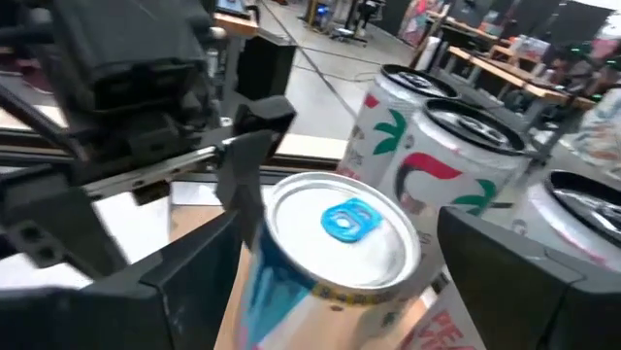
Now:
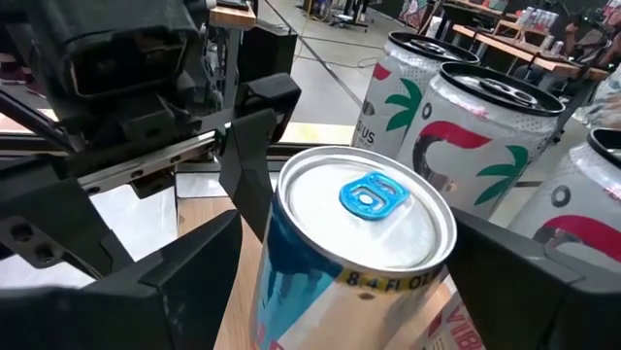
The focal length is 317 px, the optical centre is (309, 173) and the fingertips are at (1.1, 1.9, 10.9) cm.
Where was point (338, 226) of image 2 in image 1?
[317, 245]
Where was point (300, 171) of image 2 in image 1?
[288, 193]
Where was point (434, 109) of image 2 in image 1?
[415, 141]
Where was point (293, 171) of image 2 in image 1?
[282, 193]
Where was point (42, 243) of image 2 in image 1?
[47, 245]
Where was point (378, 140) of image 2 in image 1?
[366, 162]
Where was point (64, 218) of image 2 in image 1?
[72, 224]
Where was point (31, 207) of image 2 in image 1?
[41, 212]
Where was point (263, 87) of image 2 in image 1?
[261, 109]
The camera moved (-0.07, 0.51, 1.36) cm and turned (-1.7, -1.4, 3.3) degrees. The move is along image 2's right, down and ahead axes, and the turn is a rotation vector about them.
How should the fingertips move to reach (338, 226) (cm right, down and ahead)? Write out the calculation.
Match in image 1: (317, 245)
Lens distortion: small
With the camera's turn undone = (317, 245) rotated by (1.7, 1.4, -3.3) degrees = (329, 234)
Shift in x = 329 - 338 = -9 px, too small to triangulate
Depth ≈ 8.2 cm
Right of the camera = (x - centre x) * depth / focal length = (338 - 309) * 8.2 / 317 = 0.8 cm
Down from the camera = (y - centre y) * depth / focal length = (226 - 173) * 8.2 / 317 = 1.4 cm
From the fingertips = (right, down, depth) - fingertips = (0.8, 1.4, 8.2) - (1.1, 1.9, 10.9) = (-0.3, -0.5, -2.7) cm
Between the fingers? maybe
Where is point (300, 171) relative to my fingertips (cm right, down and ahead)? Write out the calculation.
Match in image 1: (288, 193)
Lens distortion: small
With the camera's turn undone = (288, 193) rotated by (1.7, 1.4, -3.3) degrees = (297, 185)
Shift in y = 185 - 171 = 14 px
Pixels from centre = 185 - 173 = 12 px
Depth = (focal length * move down - pixels from centre * move ahead) / shift = (317 * 0.51 - 12 * 1.36) / 14 = (161.67 - 16.32) / 14 = 145.35 / 14 = 10.4 cm
Right of the camera = (x - centre x) * depth / focal length = (300 - 309) * 10.4 / 317 = -0.3 cm
Down from the camera = (y - centre y) * depth / focal length = (171 - 173) * 10.4 / 317 = -0.1 cm
From the fingertips = (right, down, depth) - fingertips = (-0.3, -0.1, 10.4) - (1.1, 1.9, 10.9) = (-1.4, -2.0, -0.5) cm
Between the fingers? no
